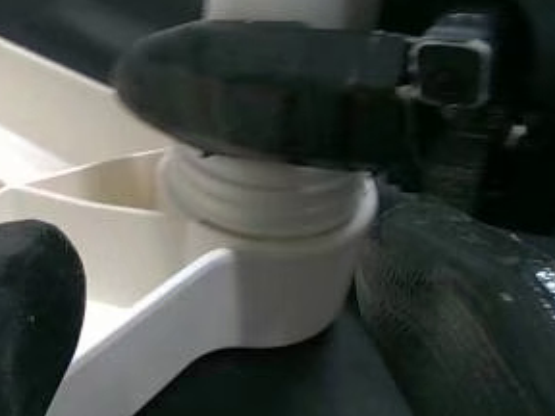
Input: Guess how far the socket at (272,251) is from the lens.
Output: About 177 mm from the camera.
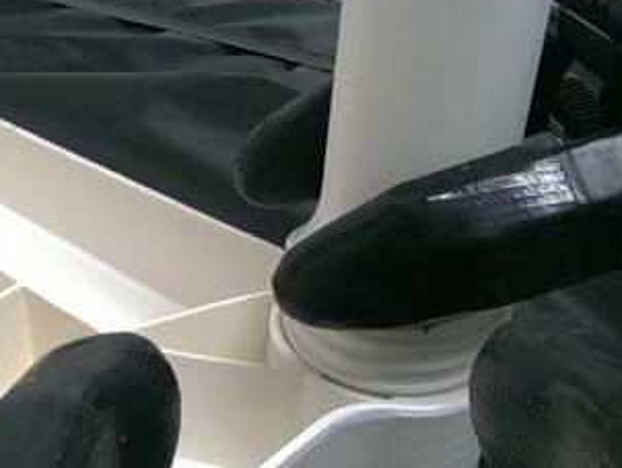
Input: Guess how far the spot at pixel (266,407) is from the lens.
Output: About 179 mm from the camera.
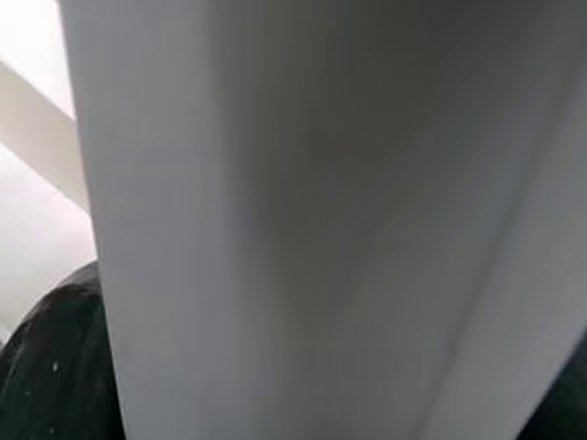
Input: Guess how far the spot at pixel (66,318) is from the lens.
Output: About 67 mm from the camera.
